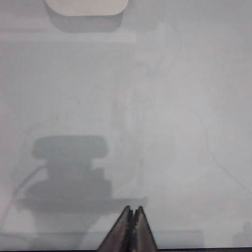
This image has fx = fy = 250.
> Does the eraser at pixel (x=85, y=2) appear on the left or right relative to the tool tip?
left
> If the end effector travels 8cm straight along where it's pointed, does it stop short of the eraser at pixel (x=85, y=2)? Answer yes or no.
yes
